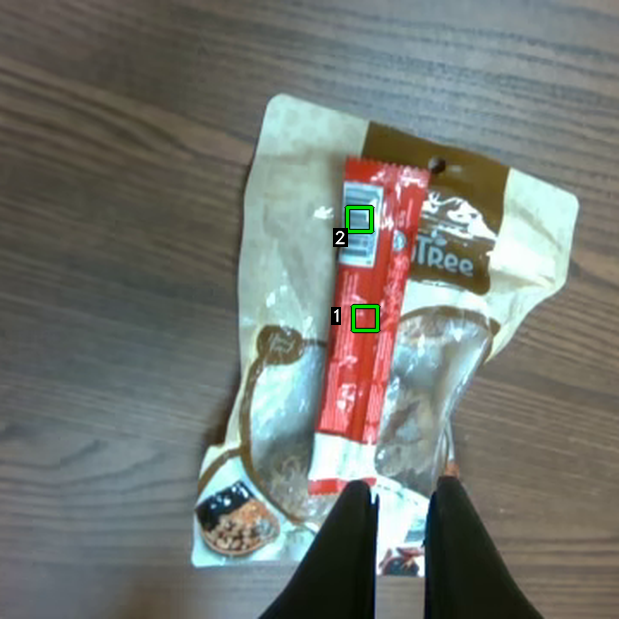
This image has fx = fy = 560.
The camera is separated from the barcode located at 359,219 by 22.5 cm.
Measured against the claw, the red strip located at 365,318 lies left.
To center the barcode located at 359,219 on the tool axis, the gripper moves 1.2 cm left and 0.7 cm up.
